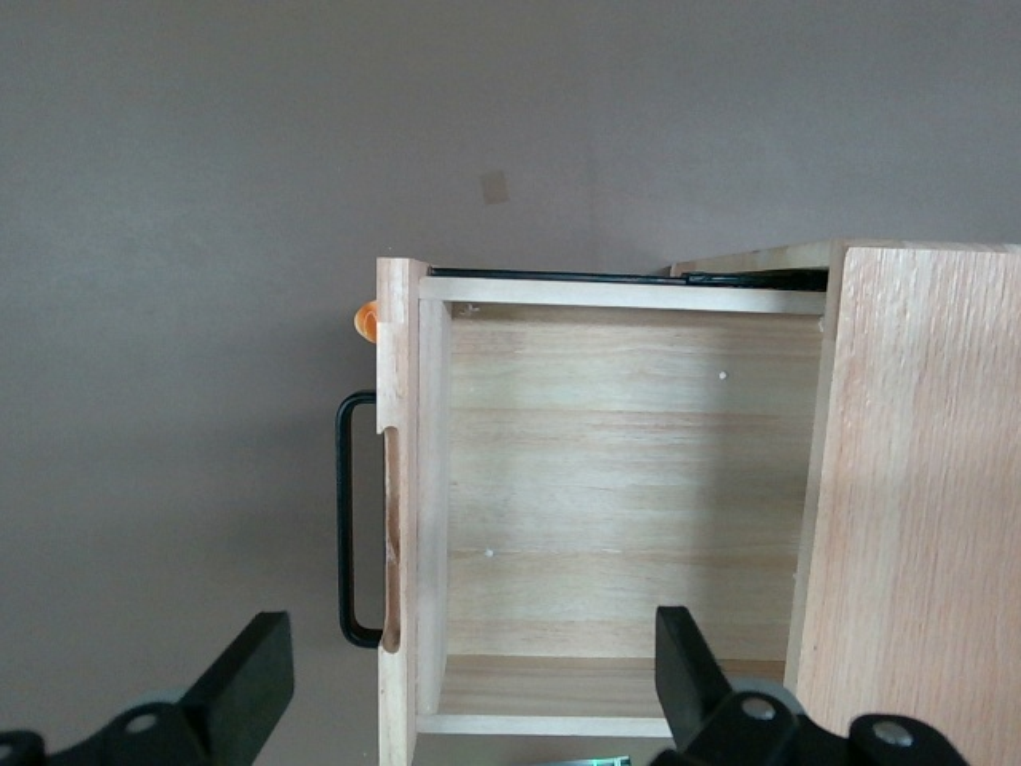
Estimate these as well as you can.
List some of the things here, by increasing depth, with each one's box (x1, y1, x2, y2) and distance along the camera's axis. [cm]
1. wooden drawer cabinet: [376, 243, 1021, 766], 31.7 cm
2. orange round object: [354, 300, 376, 343], 59.4 cm

